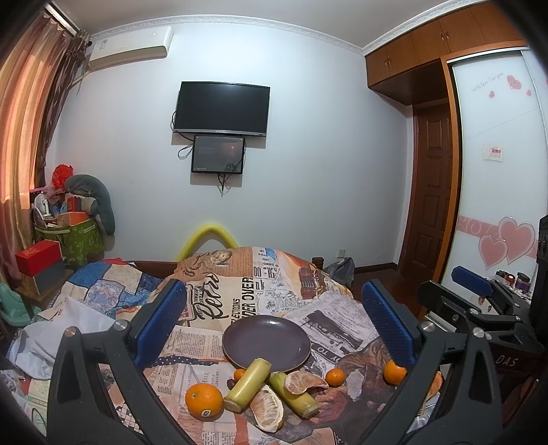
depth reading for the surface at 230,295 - 0.66 m.
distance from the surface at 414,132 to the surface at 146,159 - 2.77 m.
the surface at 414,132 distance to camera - 1.91 m.
